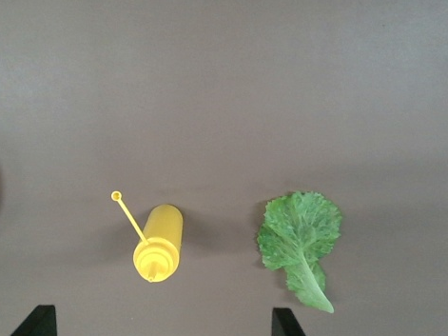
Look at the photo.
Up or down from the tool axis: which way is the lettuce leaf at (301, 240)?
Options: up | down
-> down
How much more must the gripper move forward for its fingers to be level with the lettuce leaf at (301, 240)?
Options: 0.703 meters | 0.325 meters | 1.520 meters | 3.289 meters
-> 0.325 meters
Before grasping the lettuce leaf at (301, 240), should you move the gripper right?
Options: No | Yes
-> Yes
